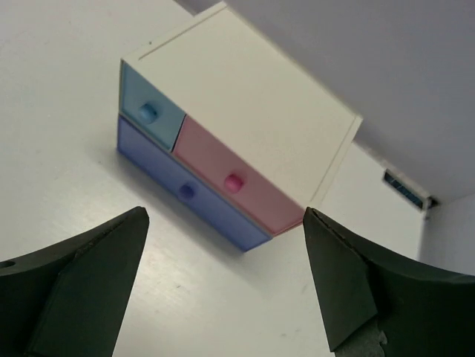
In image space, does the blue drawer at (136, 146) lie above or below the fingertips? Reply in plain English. In the shot, the blue drawer at (136, 146) is above the fingertips.
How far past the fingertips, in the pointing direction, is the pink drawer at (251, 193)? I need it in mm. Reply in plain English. Only counting the approach direction, the pink drawer at (251, 193) is forward of the fingertip plane by 99 millimeters.
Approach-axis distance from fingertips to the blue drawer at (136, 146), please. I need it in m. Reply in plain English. The along-axis distance from the fingertips to the blue drawer at (136, 146) works out to 0.176 meters.
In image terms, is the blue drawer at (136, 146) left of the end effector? Yes
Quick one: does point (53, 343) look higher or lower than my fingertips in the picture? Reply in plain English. In the picture, point (53, 343) appears lower than the fingertips.
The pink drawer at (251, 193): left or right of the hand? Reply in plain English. In the photo, the pink drawer at (251, 193) is found to the right of the gripper.
